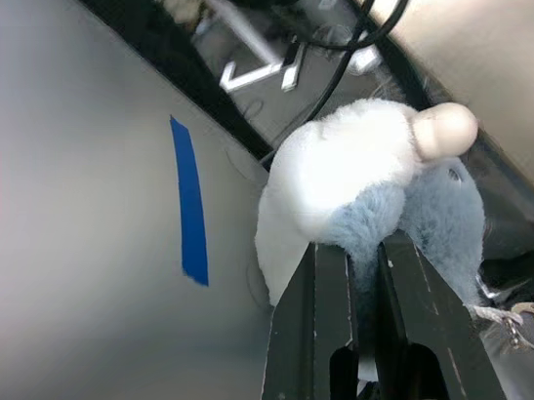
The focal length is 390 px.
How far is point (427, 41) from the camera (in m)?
0.26
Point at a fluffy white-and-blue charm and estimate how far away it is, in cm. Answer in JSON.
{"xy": [343, 174], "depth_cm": 9.0}
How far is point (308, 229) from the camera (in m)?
0.09
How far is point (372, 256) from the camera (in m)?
0.08
